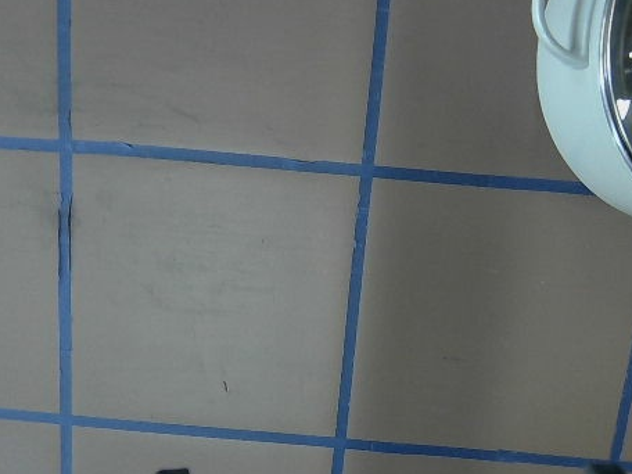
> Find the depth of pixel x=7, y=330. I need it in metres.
0.551 m
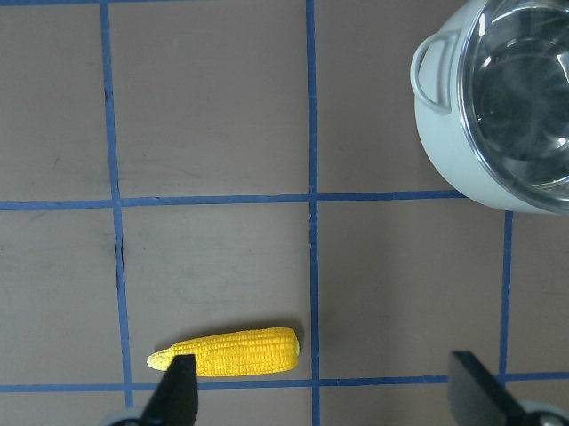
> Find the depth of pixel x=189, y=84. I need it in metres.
0.489 m
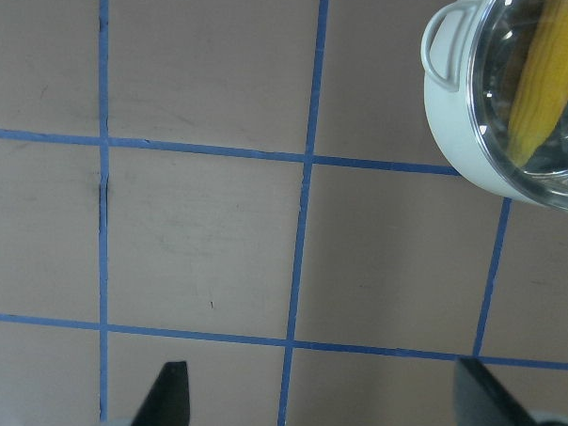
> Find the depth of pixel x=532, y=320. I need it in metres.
0.549 m
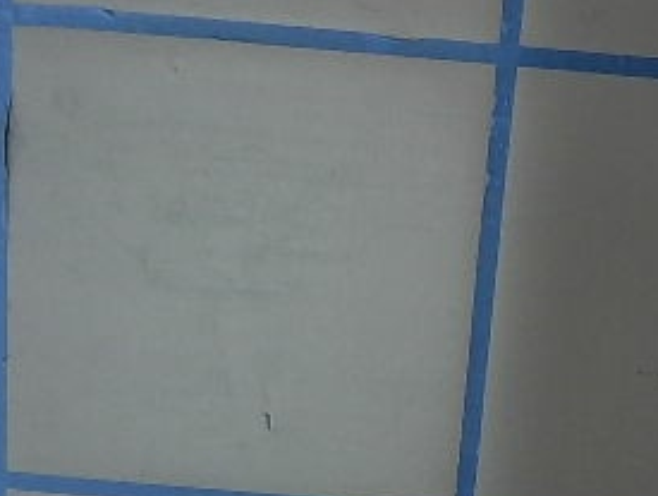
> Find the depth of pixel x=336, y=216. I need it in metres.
0.545 m
